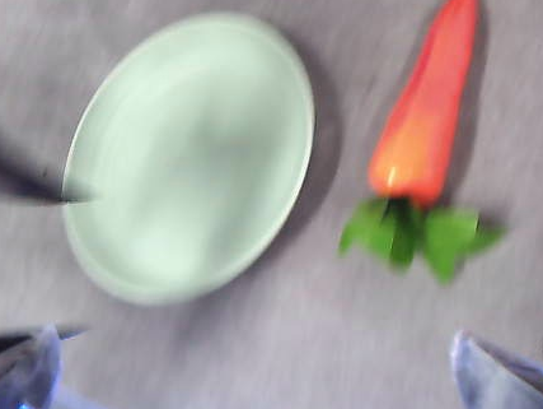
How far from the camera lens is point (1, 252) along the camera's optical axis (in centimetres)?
47.7

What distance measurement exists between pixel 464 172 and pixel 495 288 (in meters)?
0.07

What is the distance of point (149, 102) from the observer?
0.46 meters

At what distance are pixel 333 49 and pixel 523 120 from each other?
13.5cm

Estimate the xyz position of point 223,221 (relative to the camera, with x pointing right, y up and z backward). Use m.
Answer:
(-0.033, -0.011, -0.393)

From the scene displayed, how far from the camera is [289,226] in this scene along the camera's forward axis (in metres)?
0.37

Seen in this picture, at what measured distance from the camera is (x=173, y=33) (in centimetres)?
43.4

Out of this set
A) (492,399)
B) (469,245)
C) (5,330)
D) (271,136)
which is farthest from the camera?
(5,330)

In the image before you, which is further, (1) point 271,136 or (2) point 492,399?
(1) point 271,136

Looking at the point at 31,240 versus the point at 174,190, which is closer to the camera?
the point at 174,190

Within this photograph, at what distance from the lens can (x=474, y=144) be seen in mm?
336

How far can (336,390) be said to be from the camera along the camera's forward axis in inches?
12.75

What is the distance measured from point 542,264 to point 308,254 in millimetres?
131

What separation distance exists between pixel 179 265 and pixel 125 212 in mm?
70

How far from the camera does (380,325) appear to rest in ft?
1.07

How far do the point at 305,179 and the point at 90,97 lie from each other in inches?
8.81

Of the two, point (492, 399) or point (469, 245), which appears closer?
point (492, 399)

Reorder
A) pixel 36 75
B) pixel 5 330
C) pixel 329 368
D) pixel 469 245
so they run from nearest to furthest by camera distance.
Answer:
pixel 469 245
pixel 329 368
pixel 5 330
pixel 36 75

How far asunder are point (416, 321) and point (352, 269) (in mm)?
48

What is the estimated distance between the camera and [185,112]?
1.443ft

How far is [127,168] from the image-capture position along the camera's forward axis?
0.45m

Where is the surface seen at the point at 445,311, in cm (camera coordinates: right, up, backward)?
(9.5, -5.8, -31.3)

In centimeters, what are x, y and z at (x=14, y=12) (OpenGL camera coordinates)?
(-25.6, 19.1, -58.0)
